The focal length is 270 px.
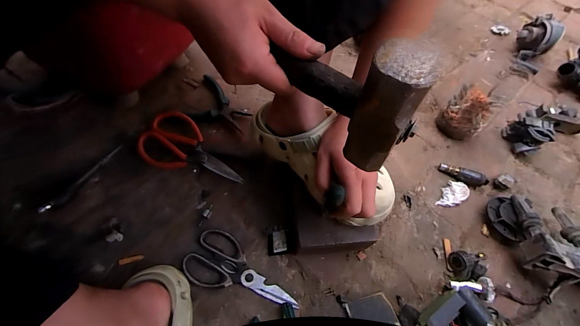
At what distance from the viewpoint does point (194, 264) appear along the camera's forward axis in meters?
0.400

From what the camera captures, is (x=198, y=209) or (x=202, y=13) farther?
(x=198, y=209)

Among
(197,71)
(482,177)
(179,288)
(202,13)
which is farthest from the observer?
(197,71)

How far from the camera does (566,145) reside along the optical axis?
24.45 inches

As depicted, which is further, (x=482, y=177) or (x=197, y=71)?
(x=197, y=71)

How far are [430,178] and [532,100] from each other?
412 mm

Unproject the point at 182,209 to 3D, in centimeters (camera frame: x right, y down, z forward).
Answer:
(-17.9, 7.7, 44.7)

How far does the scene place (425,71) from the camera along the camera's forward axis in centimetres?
16.3

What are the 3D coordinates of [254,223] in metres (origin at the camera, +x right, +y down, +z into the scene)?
(-0.061, 0.104, 0.456)

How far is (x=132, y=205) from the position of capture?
0.444 meters

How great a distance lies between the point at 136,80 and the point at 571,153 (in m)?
0.938

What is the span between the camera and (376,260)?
0.440 m

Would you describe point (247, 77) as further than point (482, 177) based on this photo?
No

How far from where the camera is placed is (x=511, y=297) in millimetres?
419

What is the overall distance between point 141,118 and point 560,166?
894 mm

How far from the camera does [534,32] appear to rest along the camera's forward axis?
0.739 metres

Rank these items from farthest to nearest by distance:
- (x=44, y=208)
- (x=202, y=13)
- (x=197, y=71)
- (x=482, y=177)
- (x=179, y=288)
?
(x=197, y=71), (x=482, y=177), (x=44, y=208), (x=179, y=288), (x=202, y=13)

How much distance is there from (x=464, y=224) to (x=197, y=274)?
0.469 metres

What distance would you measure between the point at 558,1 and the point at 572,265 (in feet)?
3.745

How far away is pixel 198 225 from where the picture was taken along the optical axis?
1.426 ft

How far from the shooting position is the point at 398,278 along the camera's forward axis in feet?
1.397

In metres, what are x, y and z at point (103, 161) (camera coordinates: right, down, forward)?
(-0.339, -0.002, 0.485)

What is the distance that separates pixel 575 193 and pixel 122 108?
937 millimetres
